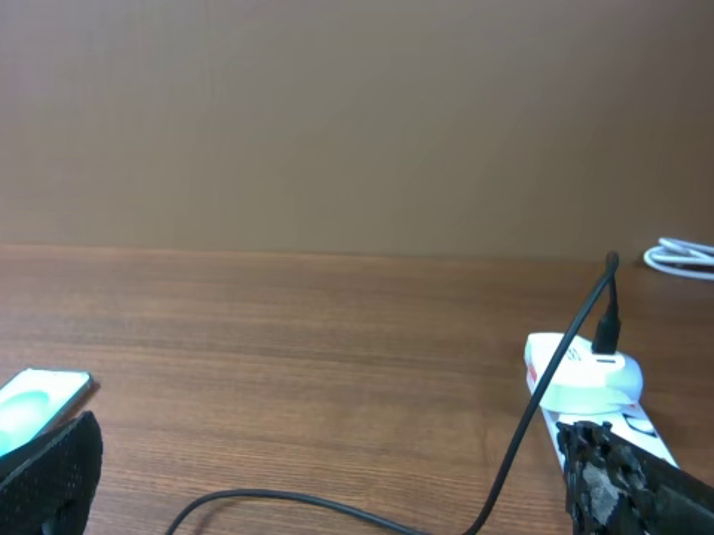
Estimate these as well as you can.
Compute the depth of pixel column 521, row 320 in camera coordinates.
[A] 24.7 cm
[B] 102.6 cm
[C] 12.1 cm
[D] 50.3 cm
D
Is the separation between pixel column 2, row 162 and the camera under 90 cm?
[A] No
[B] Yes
B
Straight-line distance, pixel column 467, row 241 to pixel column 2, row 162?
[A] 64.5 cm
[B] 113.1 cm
A
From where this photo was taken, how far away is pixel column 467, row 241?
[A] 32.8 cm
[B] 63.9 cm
B
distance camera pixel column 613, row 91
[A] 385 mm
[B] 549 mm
B
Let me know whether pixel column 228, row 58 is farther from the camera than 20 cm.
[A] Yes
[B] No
A
